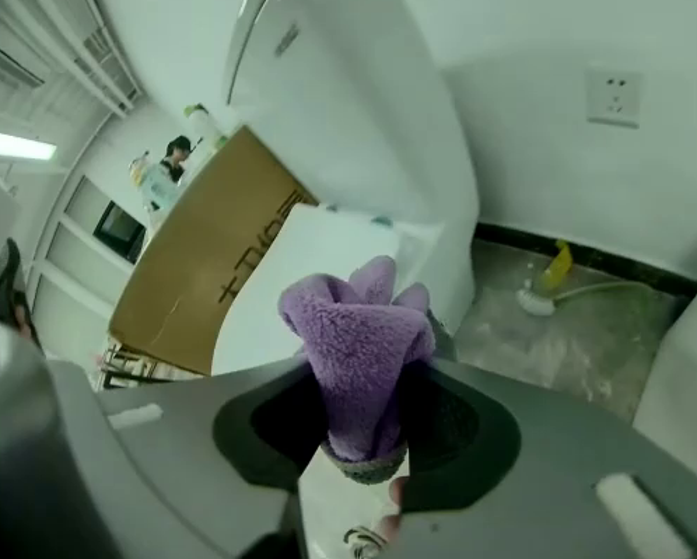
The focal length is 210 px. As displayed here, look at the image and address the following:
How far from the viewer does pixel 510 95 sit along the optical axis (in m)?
0.204

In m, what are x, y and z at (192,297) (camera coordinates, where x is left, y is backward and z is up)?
(0.379, -0.464, -0.054)

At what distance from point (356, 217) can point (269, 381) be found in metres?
0.339

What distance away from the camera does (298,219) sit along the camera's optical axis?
466 mm

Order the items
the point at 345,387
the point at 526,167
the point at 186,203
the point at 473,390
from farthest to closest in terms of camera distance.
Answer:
1. the point at 186,203
2. the point at 526,167
3. the point at 345,387
4. the point at 473,390

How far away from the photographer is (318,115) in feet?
0.655

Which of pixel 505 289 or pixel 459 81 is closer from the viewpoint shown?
pixel 459 81

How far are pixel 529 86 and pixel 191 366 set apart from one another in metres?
0.954

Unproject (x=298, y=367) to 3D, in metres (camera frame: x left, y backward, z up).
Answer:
(0.020, -0.081, -0.035)

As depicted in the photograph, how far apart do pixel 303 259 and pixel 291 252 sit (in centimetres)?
4.5

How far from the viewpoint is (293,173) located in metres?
0.487

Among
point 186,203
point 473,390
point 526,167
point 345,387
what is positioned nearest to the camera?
point 473,390

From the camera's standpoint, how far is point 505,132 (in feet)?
0.878

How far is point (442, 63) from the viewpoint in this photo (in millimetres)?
226

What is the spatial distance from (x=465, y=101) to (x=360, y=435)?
47.8 centimetres

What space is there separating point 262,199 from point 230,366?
38.0 centimetres

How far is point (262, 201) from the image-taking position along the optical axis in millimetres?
475

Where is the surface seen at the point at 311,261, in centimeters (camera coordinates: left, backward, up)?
(7.3, -41.0, 3.5)

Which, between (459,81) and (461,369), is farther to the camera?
(459,81)

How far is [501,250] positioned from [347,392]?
2.205 feet

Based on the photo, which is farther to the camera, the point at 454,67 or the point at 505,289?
the point at 505,289

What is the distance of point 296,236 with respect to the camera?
1.506ft

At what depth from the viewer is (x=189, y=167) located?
0.572 meters
